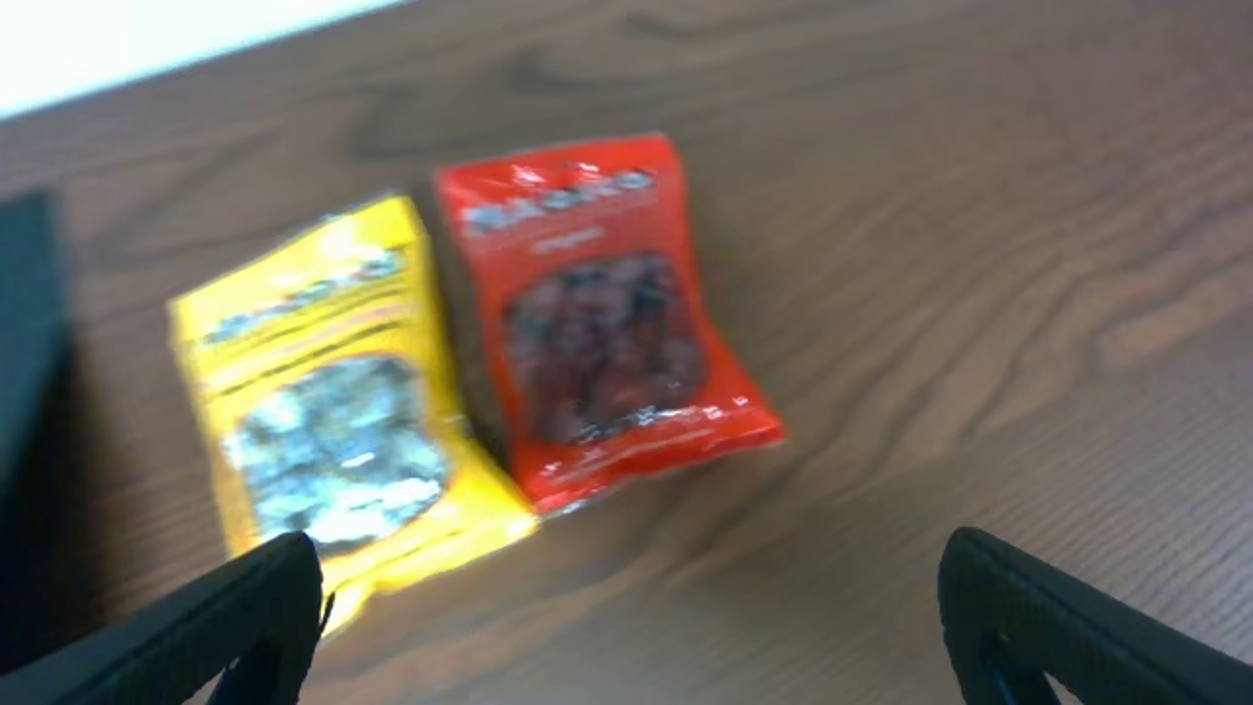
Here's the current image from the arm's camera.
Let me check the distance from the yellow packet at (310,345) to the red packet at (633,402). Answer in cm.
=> 13.4 centimeters
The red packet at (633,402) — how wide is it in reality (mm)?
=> 97 millimeters
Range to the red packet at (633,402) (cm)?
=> 25.2 centimeters
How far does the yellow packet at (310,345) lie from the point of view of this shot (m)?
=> 0.259 meters
